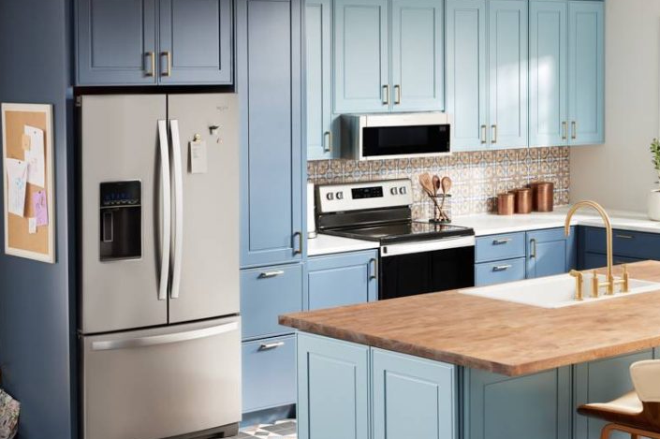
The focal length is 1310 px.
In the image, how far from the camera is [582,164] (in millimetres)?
8885

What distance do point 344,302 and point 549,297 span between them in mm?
1872

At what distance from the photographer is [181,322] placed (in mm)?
6259

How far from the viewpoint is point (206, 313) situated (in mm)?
6344

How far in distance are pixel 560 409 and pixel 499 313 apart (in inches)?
19.5

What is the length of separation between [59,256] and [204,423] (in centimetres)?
112

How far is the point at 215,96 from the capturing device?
6.26m

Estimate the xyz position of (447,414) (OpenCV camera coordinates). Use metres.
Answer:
(0.39, 0.64, 4.29)

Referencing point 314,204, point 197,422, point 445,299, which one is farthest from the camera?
point 314,204

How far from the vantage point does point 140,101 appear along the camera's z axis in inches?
236

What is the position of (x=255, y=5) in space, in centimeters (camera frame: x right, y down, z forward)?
(-37, -105, 650)

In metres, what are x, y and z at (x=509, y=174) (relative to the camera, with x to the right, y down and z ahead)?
(1.18, -0.30, 8.64)

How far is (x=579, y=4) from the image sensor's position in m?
8.44

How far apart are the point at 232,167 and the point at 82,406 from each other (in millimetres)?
1357

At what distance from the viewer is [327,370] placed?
15.6 ft

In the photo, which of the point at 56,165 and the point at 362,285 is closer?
the point at 56,165

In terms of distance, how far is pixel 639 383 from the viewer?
13.6ft

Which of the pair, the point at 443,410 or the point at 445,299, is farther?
the point at 445,299

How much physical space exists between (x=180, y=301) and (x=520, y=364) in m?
2.54

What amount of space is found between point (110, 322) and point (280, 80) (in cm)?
154

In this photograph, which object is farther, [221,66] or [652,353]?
[221,66]

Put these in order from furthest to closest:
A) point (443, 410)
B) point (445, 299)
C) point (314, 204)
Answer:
point (314, 204)
point (445, 299)
point (443, 410)

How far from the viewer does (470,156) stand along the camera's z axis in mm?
8408
